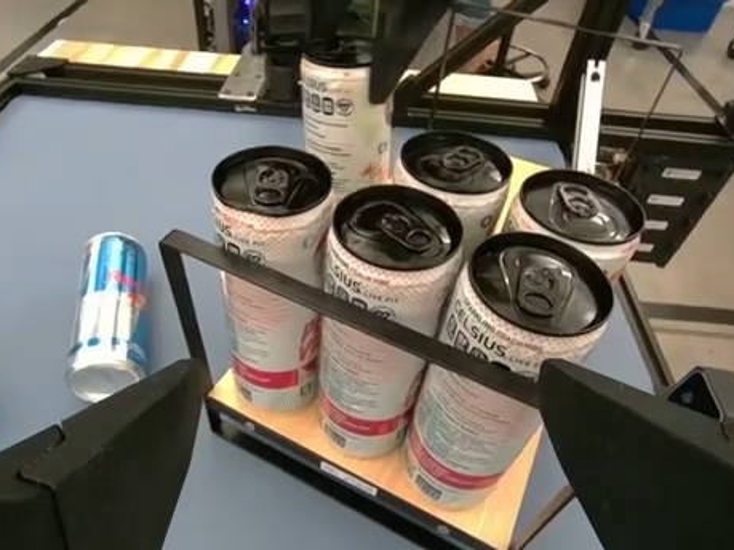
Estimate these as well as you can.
To center on the newest can at <530, 309>, the arm must translate right.
The distance from the fingertips to the blue can at <106, 366> is 28.1 cm.
Ignoring sideways offset, the newest can at <530, 309> is ahead of the fingertips along the approach axis by 7.5 cm.
